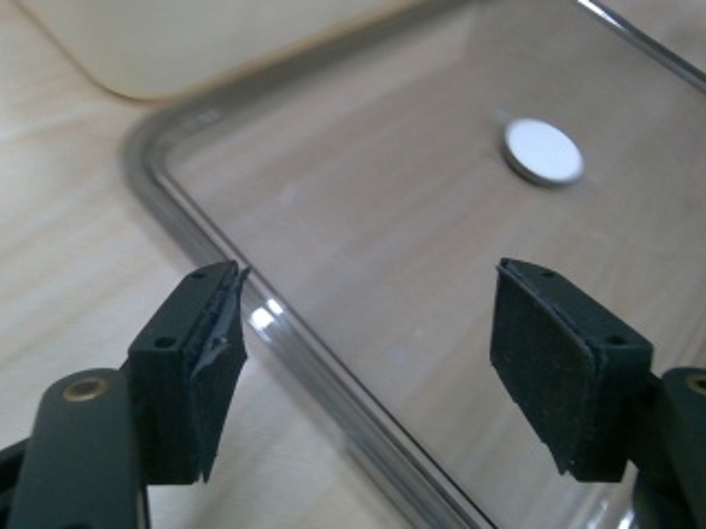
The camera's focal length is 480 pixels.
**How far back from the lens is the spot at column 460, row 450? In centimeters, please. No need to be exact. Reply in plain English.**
Estimated at 15 cm.

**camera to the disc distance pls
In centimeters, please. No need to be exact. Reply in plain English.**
Around 23 cm.

